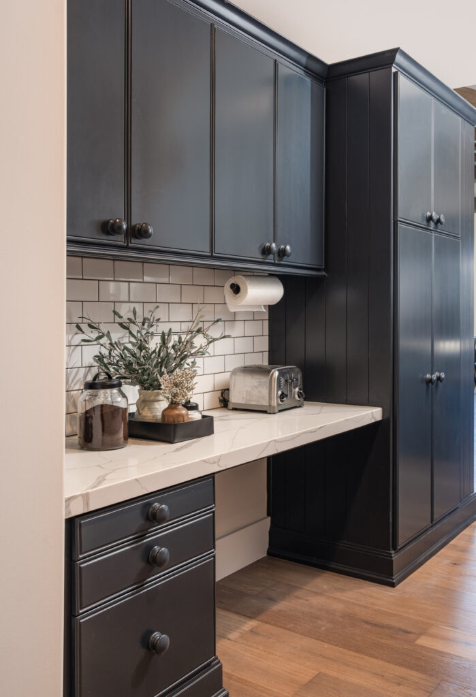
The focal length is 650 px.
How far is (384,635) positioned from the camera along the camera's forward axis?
2570mm

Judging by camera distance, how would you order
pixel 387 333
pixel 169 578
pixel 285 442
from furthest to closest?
pixel 387 333
pixel 285 442
pixel 169 578

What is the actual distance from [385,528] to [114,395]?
64.2 inches

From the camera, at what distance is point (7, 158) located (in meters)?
1.33

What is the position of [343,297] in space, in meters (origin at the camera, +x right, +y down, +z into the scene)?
(0.51, -0.25, 3.18)

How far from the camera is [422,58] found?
3.68 meters

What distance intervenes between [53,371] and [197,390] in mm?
1543

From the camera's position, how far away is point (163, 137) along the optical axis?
220cm

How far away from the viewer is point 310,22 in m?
3.12

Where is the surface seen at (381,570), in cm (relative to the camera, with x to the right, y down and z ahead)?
(67, 105, 307)

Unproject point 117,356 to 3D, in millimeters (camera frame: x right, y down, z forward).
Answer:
(-439, 29, 2373)

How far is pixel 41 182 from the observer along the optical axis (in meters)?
1.40

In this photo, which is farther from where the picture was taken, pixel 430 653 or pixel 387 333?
pixel 387 333

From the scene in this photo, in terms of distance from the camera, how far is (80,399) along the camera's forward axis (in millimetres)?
2094

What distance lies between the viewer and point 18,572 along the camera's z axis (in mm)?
1381

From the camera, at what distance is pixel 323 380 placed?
3.26 metres

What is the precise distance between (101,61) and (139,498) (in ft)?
4.27

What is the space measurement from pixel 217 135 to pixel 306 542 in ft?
6.69

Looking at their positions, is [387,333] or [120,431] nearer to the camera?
[120,431]

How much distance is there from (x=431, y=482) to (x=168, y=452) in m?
1.87

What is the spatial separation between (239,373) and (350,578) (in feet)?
3.74

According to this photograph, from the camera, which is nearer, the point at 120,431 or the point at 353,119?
the point at 120,431

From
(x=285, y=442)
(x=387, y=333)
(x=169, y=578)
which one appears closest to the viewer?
(x=169, y=578)
